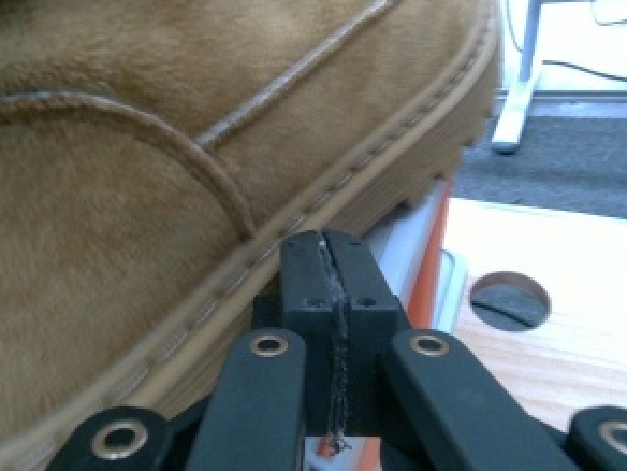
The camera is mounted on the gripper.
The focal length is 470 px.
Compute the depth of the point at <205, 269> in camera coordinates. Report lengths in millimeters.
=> 89
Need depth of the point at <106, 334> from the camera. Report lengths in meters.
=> 0.077
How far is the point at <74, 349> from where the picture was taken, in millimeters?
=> 74
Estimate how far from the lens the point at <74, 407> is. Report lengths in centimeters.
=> 7.2
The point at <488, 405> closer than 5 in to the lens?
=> Yep.
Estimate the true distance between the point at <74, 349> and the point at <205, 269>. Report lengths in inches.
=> 1.1
